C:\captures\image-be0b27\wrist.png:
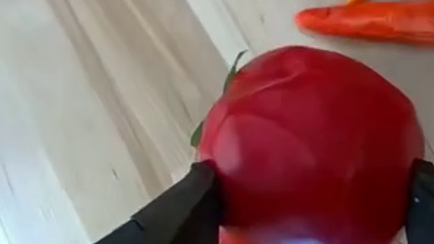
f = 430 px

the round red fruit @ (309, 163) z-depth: 3.5 inches
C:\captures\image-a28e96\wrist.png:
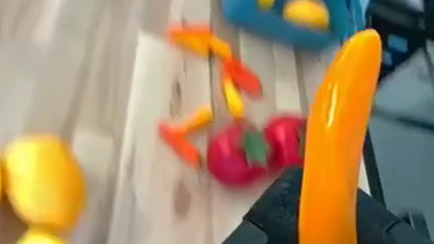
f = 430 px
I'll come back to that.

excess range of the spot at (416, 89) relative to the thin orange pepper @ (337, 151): 84.2 inches
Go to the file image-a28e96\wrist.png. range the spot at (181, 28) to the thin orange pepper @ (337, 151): 19.1 inches
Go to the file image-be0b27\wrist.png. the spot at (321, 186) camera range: 3.5 inches
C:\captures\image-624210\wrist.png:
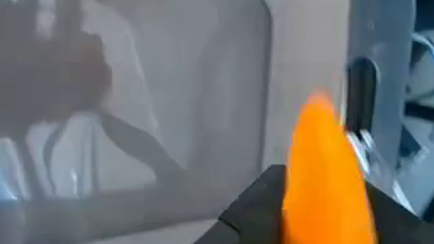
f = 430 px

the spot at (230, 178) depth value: 8.9 inches
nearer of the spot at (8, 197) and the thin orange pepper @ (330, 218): The thin orange pepper @ (330, 218)
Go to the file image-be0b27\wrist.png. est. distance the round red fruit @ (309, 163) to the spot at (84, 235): 4.1 inches
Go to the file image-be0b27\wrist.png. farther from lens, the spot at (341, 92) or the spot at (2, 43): The spot at (2, 43)
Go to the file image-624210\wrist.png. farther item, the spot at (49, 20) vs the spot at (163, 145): The spot at (163, 145)
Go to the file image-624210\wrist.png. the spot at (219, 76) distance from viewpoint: 8.4 inches
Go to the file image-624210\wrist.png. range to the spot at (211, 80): 8.3 inches
